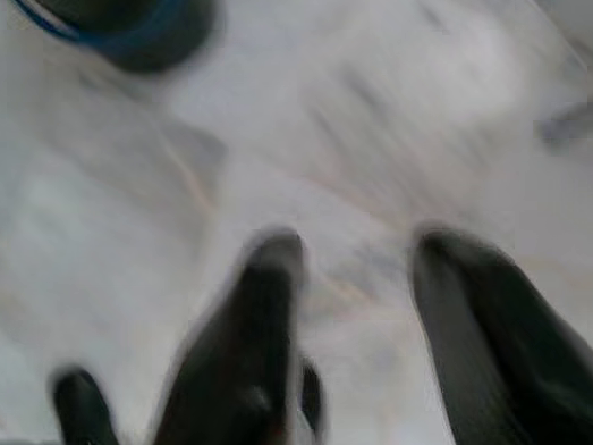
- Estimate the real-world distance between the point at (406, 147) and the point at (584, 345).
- 68 cm
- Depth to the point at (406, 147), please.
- 72 cm
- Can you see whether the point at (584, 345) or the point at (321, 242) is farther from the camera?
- The point at (321, 242)
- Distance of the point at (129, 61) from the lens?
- 75 cm
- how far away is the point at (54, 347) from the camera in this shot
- 70 cm
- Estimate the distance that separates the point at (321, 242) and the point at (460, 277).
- 63 cm
